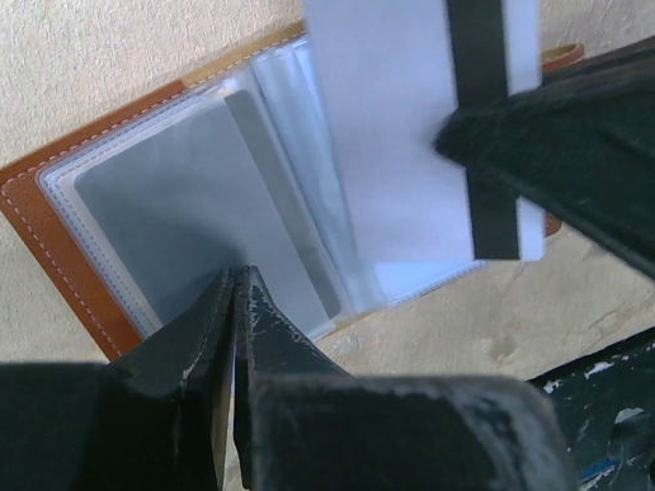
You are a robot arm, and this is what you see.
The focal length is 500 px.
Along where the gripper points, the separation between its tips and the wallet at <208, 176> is 17 millimetres.
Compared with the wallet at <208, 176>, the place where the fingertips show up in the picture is lower.
